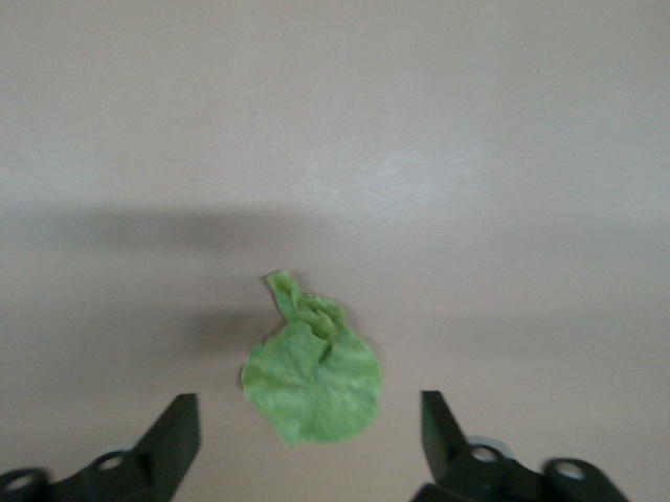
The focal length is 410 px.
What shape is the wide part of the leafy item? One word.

Round

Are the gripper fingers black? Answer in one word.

Yes

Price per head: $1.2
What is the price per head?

The price per head is $1.2.

Measure how far the surface at x=566, y=275 and the lettuce at x=311, y=374 are from each other. (Unit: centimetres)

22.6

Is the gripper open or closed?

The gripper is open.

